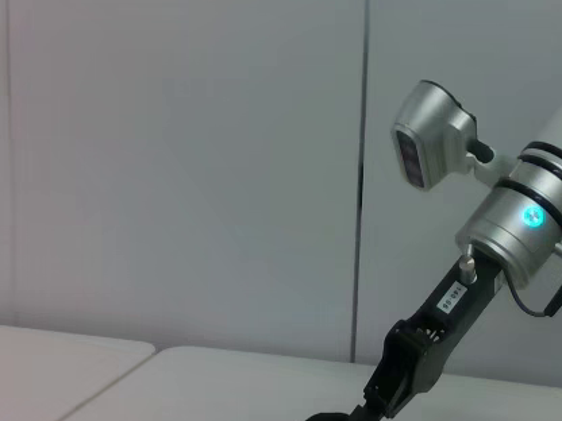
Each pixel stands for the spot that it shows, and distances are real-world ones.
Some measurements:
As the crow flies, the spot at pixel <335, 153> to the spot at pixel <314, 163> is 1.0 inches.
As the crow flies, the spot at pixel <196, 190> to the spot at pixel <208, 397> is 8.6 inches.
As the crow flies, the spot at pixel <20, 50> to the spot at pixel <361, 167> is 14.7 inches.
